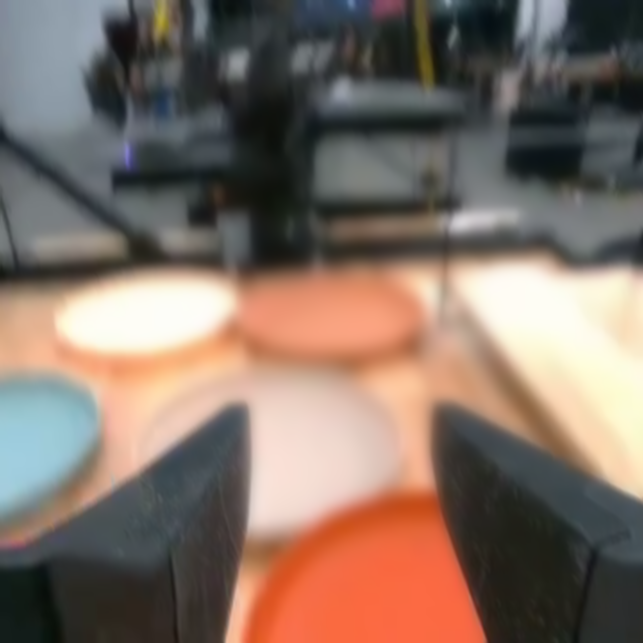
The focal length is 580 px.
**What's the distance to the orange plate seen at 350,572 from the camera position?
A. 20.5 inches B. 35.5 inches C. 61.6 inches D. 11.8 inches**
D. 11.8 inches

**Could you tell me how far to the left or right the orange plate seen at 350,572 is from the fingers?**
right by 0.7 inches

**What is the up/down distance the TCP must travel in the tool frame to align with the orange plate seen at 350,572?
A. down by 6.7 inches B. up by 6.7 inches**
A. down by 6.7 inches

